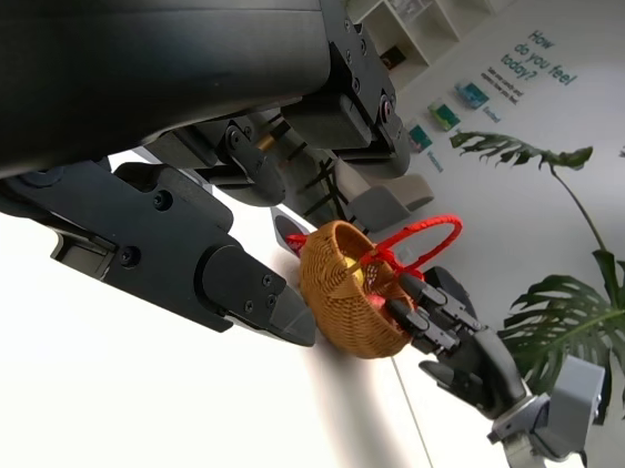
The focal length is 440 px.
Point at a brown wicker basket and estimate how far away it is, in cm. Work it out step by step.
Location: (356, 328)
Edges: (316, 230), (388, 356)
Span in the image = √((388 - 316)² + (356 - 230)²) = 145 px
Actual span ≈ 17.2 cm
Depth = focal length · actual span / span in the image = 440 · 17.2 / 145 = 52.2 cm
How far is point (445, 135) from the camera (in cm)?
348.5
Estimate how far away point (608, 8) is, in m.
3.076
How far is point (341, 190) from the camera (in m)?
3.043
